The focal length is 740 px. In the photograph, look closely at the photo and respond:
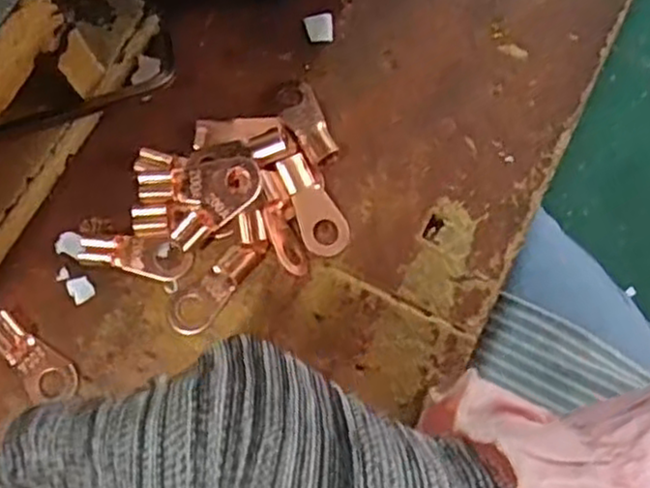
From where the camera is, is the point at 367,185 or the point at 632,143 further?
the point at 632,143

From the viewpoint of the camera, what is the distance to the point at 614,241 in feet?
3.253

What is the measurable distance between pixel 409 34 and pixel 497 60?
3.8 centimetres

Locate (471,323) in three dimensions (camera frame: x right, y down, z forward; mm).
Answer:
(55, 30, 277)

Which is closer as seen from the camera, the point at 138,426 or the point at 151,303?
the point at 138,426

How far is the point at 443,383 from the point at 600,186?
31.43 inches

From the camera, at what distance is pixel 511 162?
29.2 cm

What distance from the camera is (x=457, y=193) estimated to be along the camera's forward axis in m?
0.290

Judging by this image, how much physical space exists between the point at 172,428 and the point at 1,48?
144mm

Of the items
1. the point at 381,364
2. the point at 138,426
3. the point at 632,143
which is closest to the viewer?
the point at 138,426

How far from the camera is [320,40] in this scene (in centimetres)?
30.5

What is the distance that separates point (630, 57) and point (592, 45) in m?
0.837

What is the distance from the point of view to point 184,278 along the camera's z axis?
0.282m

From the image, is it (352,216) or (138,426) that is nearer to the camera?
(138,426)

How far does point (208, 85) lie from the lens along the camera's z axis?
299mm

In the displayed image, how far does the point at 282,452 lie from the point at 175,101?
0.192 metres

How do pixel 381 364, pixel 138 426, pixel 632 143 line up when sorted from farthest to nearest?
pixel 632 143 → pixel 381 364 → pixel 138 426

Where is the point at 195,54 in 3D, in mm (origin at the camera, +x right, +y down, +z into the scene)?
(-53, -78, 303)

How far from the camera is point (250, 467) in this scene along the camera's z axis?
140 millimetres

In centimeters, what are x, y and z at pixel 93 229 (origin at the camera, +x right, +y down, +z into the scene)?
(-9.0, -0.5, 28.6)

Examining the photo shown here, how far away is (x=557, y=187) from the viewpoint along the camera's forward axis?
100.4 centimetres

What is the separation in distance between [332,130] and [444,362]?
101mm

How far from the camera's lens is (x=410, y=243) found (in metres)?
0.285
